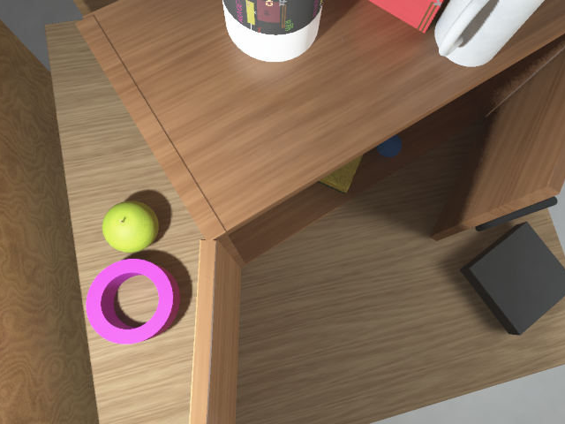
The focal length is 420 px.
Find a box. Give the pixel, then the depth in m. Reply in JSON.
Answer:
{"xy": [518, 278], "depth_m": 0.624}

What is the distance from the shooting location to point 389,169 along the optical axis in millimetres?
672

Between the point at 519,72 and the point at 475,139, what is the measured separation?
5.45 inches

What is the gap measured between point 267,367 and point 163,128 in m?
0.395

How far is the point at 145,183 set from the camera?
67.4cm

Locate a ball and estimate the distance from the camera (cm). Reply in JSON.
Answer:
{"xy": [390, 147], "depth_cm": 64.1}

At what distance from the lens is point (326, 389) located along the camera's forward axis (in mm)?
614

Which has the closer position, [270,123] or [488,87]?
[270,123]

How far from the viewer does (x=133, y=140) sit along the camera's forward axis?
0.688 metres

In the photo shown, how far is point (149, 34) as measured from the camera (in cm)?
39.4

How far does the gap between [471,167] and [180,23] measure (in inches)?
18.53

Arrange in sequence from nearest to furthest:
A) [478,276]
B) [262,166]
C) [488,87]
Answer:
[262,166] → [478,276] → [488,87]

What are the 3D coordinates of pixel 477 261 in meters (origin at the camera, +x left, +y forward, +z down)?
(-0.301, 0.629, 0.076)

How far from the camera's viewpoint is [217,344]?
1.230ft

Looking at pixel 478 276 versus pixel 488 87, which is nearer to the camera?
pixel 478 276

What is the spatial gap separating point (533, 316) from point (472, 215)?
22.5cm

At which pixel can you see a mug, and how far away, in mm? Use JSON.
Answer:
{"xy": [480, 29], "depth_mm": 348}

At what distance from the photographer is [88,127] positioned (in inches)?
27.20

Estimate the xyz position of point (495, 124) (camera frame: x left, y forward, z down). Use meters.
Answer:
(-0.333, 0.635, -0.136)

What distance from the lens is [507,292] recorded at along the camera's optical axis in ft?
2.029
